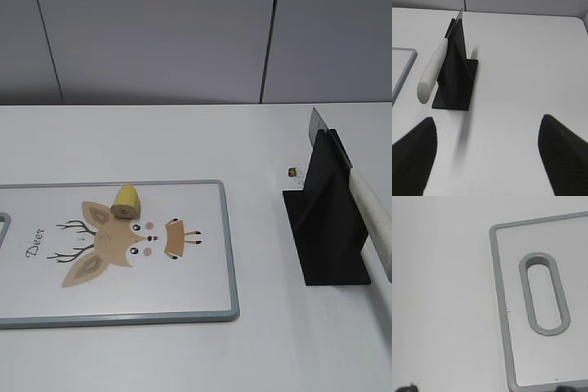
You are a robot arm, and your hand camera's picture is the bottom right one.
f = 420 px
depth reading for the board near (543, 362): 37 centimetres
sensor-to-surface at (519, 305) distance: 42 centimetres
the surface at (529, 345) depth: 39 centimetres
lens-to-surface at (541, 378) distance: 36 centimetres
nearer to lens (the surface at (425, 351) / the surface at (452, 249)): The surface at (425, 351)
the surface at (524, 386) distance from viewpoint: 36 centimetres
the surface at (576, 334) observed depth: 39 centimetres
